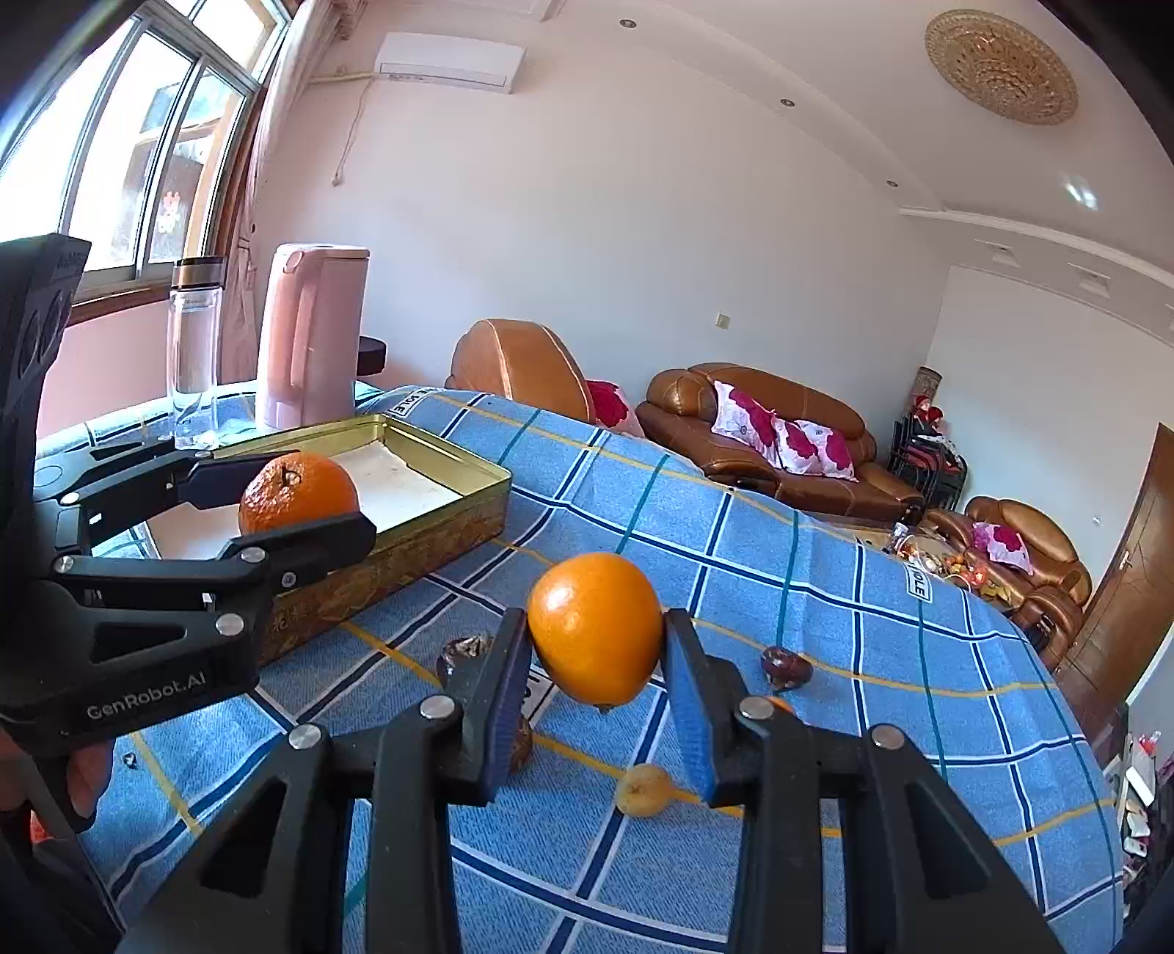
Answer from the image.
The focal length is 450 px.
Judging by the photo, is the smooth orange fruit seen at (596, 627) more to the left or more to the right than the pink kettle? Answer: right
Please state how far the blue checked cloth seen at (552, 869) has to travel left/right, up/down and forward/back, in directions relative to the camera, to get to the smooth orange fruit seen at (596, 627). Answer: 1.8 cm to the right, then 12.5 cm up, then 4.3 cm back
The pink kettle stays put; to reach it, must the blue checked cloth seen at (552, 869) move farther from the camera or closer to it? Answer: farther
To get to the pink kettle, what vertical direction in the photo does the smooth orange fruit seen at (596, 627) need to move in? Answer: up
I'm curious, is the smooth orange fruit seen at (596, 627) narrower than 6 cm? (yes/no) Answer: yes
